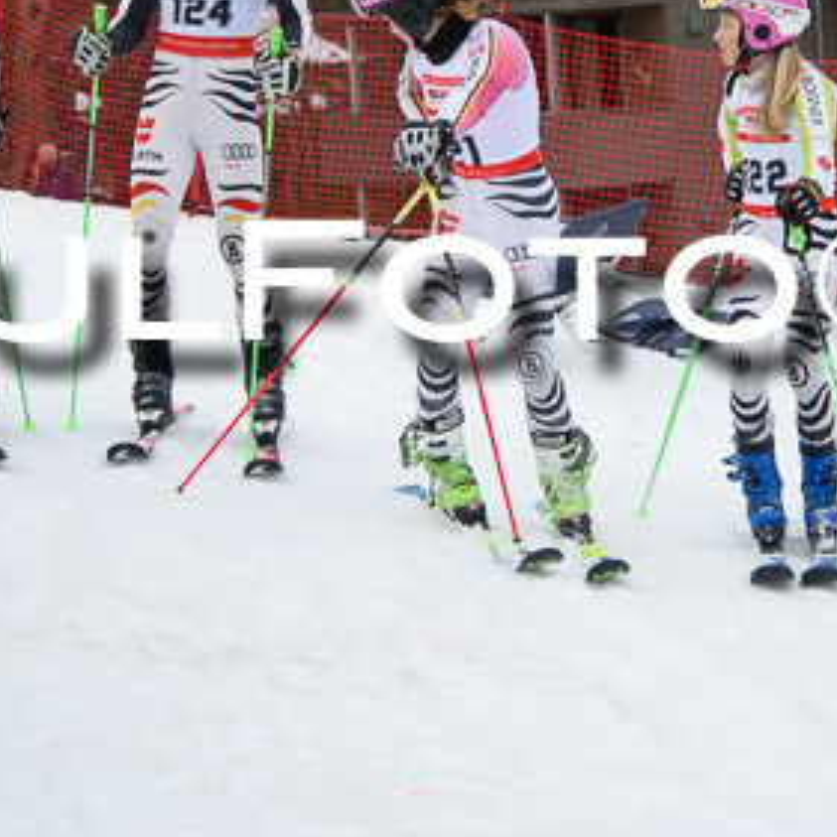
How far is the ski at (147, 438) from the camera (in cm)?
718.0
